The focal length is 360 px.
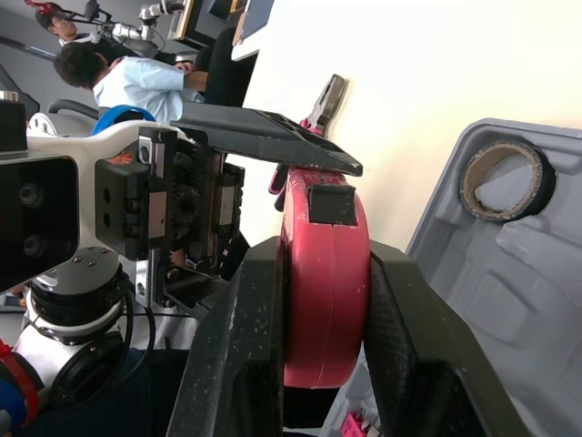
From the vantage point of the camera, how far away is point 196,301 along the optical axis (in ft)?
0.529

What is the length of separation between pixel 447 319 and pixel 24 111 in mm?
147

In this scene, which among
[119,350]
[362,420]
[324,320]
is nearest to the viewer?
[324,320]

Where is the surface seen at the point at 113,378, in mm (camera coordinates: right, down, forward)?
(-155, 136, 304)

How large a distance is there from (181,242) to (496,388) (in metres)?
0.144

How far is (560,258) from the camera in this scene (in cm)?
14.5

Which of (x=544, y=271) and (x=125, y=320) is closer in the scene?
(x=544, y=271)

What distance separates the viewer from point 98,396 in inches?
11.69

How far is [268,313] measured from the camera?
0.202ft

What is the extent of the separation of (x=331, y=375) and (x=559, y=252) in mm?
122

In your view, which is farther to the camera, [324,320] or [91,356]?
[91,356]

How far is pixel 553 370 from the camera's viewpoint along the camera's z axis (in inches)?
5.62

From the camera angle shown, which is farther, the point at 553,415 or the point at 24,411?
the point at 24,411

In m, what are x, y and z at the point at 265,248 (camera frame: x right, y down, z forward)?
(-0.006, 0.007, 0.085)

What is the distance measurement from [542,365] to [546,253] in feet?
0.153

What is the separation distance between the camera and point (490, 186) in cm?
18.2

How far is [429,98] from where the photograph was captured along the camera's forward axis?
247 millimetres

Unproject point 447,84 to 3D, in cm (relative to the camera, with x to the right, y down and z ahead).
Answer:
(10.4, -9.1, 23.5)

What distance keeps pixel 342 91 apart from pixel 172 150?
9.99 inches

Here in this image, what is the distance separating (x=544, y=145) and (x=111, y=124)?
20.6 cm

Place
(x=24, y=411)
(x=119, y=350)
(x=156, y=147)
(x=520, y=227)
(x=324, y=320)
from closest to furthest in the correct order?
(x=324, y=320) < (x=156, y=147) < (x=520, y=227) < (x=24, y=411) < (x=119, y=350)

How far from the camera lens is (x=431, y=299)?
2.61 inches

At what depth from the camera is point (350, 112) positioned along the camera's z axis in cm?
33.6
